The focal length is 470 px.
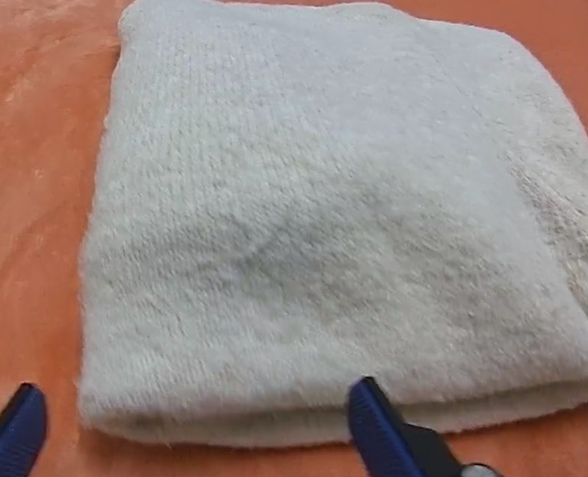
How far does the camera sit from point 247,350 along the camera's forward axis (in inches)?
5.15

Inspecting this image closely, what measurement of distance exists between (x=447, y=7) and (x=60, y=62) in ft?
1.242

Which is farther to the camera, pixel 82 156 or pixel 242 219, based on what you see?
pixel 82 156

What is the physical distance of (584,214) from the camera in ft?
0.594

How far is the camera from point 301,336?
0.451 feet

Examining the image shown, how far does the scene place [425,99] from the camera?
7.62 inches

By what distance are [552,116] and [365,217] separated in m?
0.146

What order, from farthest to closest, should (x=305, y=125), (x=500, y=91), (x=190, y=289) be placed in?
(x=500, y=91) > (x=305, y=125) > (x=190, y=289)

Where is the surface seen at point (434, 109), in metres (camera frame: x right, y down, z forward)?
(0.062, -0.055, 0.191)

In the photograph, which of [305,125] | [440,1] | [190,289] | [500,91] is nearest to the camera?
[190,289]

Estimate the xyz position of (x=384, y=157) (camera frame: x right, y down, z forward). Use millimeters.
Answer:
(32, -28, 159)

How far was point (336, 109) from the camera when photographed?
171 mm

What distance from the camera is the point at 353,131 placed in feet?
0.539

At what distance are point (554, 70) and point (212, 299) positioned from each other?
0.433 m

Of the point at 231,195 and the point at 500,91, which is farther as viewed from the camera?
the point at 500,91

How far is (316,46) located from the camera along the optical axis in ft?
0.674

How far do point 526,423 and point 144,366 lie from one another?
16.7 centimetres

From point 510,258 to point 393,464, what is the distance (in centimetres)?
9.6

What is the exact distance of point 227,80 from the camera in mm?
173

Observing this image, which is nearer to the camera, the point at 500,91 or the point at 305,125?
the point at 305,125

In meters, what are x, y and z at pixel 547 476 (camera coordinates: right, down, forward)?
(0.121, 0.102, 0.168)

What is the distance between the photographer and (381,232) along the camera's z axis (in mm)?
146
